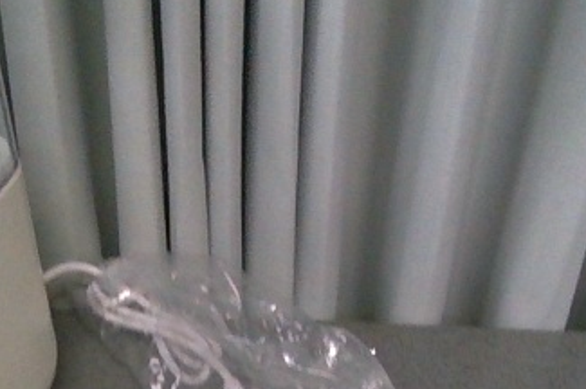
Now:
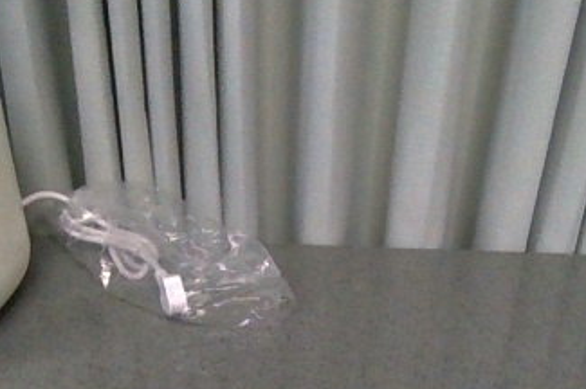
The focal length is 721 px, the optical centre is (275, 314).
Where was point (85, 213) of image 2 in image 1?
[123, 290]
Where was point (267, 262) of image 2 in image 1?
[377, 374]
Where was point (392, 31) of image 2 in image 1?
[527, 61]
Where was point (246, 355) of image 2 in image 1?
out of view
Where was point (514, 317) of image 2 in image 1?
out of view
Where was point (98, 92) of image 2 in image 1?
[142, 136]
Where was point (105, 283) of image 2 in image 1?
out of view
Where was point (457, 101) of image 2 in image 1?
out of view
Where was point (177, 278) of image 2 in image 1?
out of view
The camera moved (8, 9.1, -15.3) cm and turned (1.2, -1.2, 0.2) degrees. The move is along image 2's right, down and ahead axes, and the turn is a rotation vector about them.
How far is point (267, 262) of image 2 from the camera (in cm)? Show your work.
In image 1: (377, 374)
Lens distortion: small
Without the rotation = (377, 374) rotated by (-1.2, 1.2, -0.2) degrees = (393, 389)
Parallax in y = 389 - 262 = 127 px
Pixels from centre = 389 - 314 = 75 px
Depth = (focal length * move down - pixels from centre * move ahead) / parallax = (721 * 9.1 - 75 * (-15.3)) / 127 = (6561.1 - (-1147.5)) / 127 = 7708.6 / 127 = 60.7 cm
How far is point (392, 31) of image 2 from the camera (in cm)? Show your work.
In image 1: (527, 61)
Lens distortion: small
Without the rotation = (527, 61) rotated by (-1.2, 1.2, -0.2) degrees = (541, 75)
Parallax in x = 541 - 392 = 149 px
Pixels from centre = 541 - 275 = 266 px
Depth = (focal length * move right - pixels from centre * move ahead) / parallax = (721 * 8 - 266 * (-15.3)) / 149 = (5768 - (-4069.8)) / 149 = 9837.8 / 149 = 66.0 cm
